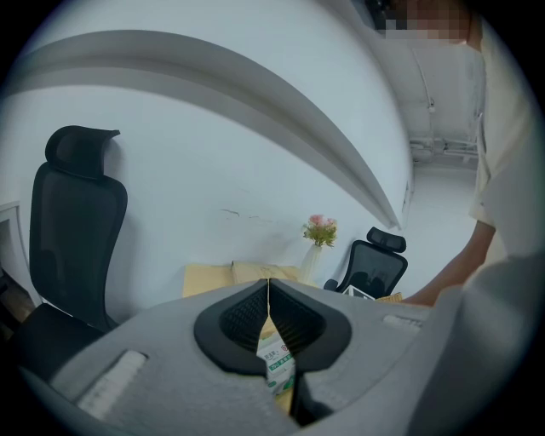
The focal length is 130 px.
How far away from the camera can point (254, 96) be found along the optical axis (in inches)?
16.98

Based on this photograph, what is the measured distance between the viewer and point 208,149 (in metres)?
0.417

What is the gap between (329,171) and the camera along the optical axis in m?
0.739

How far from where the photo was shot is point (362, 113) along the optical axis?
556 mm

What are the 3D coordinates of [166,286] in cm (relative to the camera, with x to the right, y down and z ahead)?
(-46.2, 31.8, 43.2)

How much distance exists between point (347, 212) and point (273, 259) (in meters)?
0.695

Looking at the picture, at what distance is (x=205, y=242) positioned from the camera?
1.602 ft

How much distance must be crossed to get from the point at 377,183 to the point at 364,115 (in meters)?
0.523

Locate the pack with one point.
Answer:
(277, 367)

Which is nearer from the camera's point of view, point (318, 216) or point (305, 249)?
point (318, 216)

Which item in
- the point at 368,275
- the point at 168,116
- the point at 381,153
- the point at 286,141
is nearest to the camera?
the point at 168,116

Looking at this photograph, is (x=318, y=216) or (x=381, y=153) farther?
(x=381, y=153)

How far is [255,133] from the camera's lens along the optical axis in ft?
1.586

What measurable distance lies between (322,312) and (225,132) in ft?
1.845

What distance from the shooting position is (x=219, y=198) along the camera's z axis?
480mm

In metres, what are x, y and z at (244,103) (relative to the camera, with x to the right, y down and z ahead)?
(-0.107, -0.463, 0.427)

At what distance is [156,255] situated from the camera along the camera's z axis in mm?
397

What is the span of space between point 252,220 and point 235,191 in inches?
5.85
